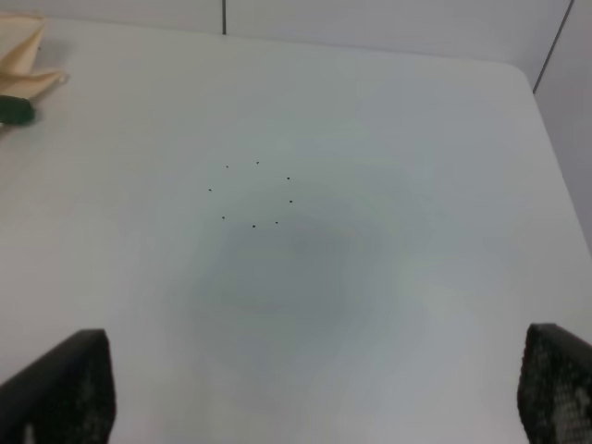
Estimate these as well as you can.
Tell me the distance from the camera to the point at (367,182). Roughly is fine. Write numbers in words. Fifty-two centimetres
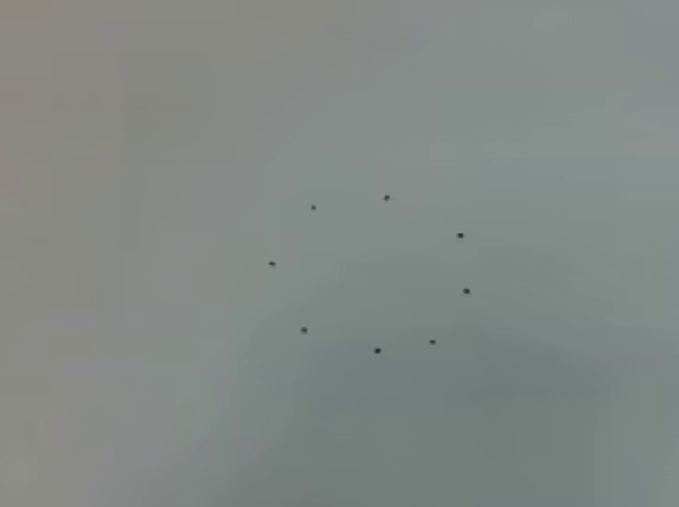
Tell me the distance from the camera to the point at (56,276). Roughly is fine. Write numbers in words. Fifty-one centimetres
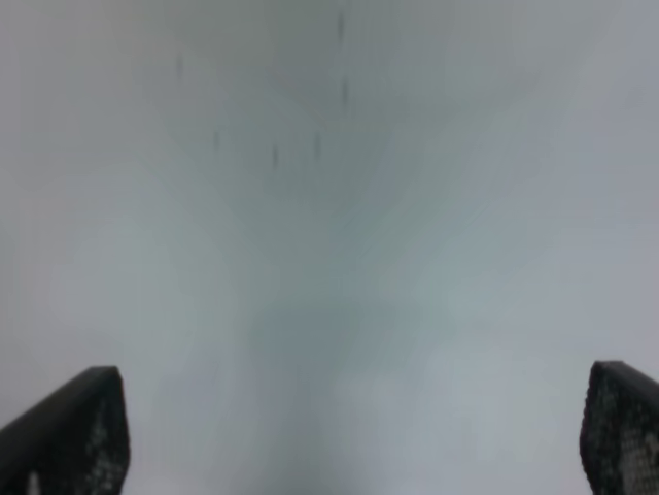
Tell me the distance from the camera to the point at (571,397). Roughly is fine. Write numbers in words. Thirty-two centimetres
